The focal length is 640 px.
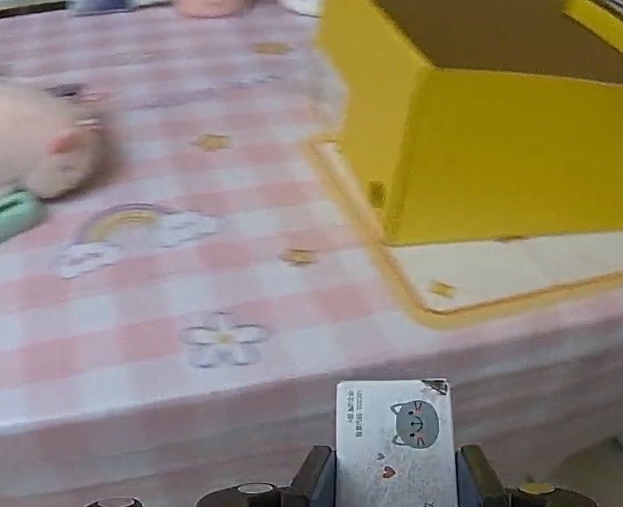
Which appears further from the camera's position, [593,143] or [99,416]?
[593,143]

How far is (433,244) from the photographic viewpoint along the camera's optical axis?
40.1 cm

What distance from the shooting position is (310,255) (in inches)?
15.06

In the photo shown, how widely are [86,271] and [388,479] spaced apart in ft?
0.876

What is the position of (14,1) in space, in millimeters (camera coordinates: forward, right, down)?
(746, -404, -339)

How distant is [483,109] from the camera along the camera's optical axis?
34.1 centimetres

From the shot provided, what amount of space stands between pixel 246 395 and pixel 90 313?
9.8 centimetres

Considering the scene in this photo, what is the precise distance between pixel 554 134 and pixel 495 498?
1.013 feet

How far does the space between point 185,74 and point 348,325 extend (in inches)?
13.28

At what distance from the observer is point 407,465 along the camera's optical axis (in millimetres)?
137

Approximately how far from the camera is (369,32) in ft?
1.309

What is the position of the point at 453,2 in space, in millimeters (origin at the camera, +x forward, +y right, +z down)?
(518, 117, -221)

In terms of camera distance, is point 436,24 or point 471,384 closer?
point 471,384

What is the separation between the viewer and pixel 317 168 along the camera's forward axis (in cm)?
46.0

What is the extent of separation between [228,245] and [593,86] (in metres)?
0.237

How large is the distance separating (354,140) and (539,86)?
5.66 inches

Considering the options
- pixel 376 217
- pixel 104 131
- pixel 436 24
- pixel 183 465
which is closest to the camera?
pixel 183 465

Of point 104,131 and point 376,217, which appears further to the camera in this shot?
point 104,131

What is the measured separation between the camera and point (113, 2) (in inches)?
27.12

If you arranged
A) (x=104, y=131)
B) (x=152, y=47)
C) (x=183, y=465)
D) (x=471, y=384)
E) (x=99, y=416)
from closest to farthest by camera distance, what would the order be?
(x=99, y=416), (x=183, y=465), (x=471, y=384), (x=104, y=131), (x=152, y=47)

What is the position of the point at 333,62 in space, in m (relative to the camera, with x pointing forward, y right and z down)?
(0.482, 0.014, -0.148)

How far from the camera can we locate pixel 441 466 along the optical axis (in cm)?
13.6

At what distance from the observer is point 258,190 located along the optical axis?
16.99 inches
